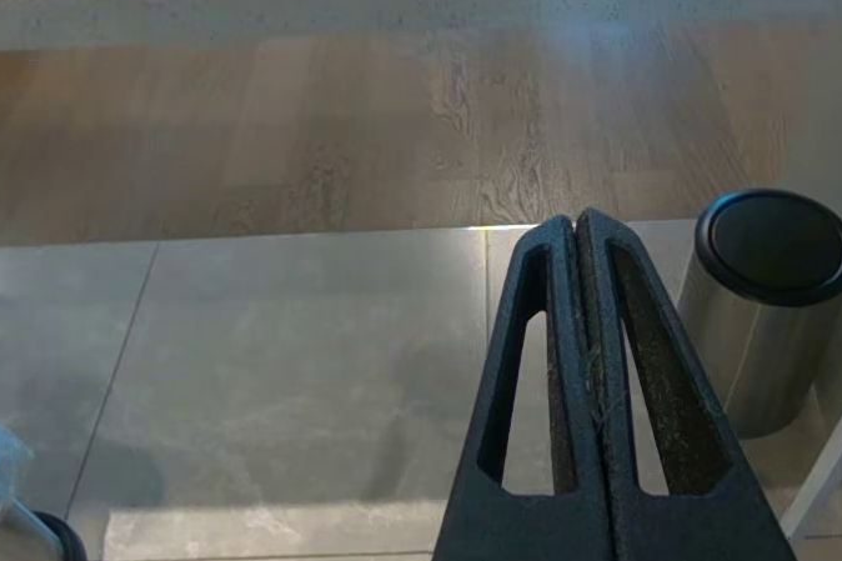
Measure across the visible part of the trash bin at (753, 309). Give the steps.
Actual size ≈ 19.1 cm
Edge pixels: (685, 282), (828, 339)
Size in pixels = √((828 − 685)² + (339 − 282)²) = 154 px
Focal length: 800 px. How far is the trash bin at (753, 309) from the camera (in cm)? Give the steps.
Distance from the camera = focal length × actual size ÷ size in pixels = 800 × 19.1 ÷ 154 = 99.2 cm
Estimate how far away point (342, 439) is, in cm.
115.0
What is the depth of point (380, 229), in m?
1.405
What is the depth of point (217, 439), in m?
1.155
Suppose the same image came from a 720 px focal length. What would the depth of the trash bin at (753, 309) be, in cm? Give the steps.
Distance from the camera = focal length × actual size ÷ size in pixels = 720 × 19.1 ÷ 154 = 89.3 cm
